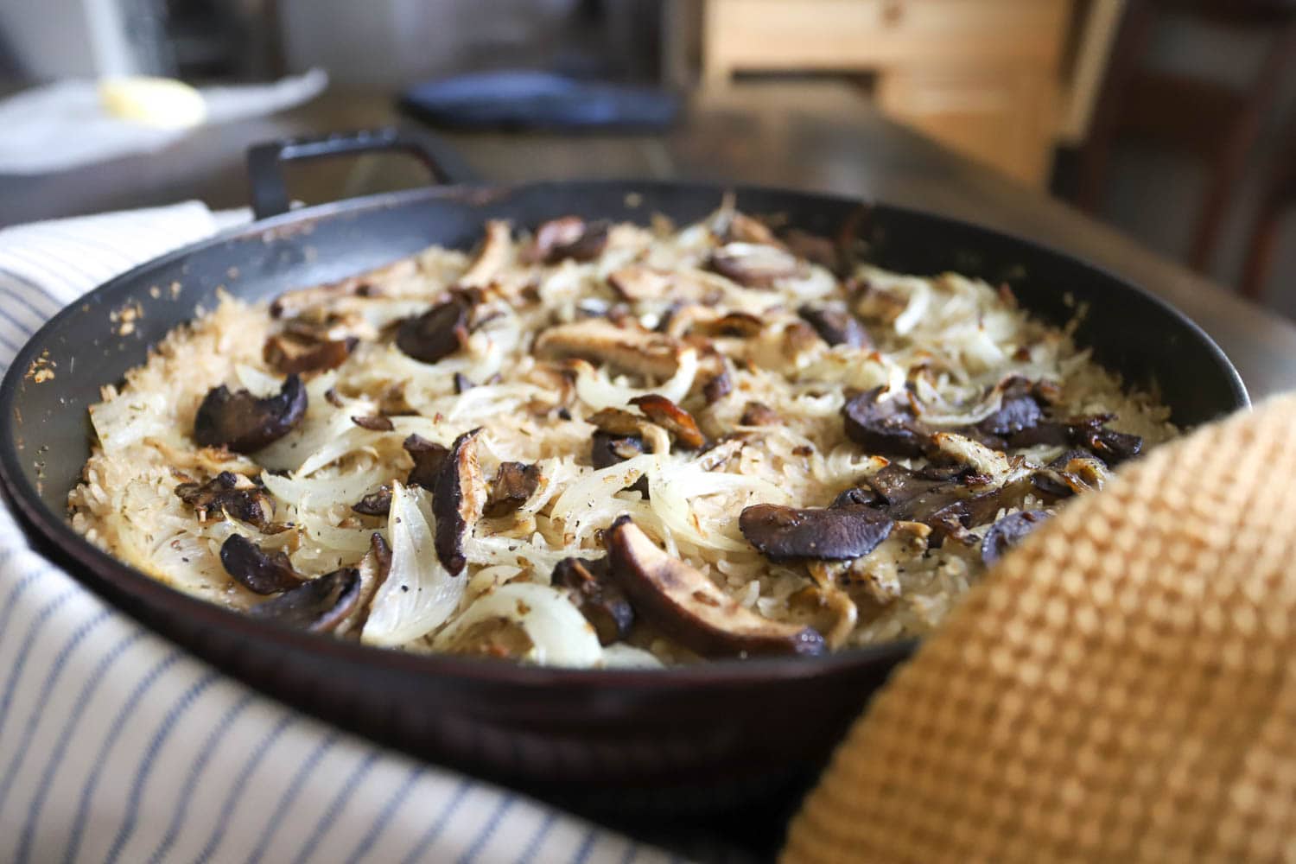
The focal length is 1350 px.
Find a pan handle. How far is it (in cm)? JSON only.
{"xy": [336, 147], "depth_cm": 48.3}
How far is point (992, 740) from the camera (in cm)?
24.7
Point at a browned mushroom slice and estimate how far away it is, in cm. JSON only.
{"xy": [696, 601], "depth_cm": 30.7}
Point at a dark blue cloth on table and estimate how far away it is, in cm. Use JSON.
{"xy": [536, 103], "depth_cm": 77.8}
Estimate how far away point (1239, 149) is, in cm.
81.8
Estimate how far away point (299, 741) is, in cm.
26.6
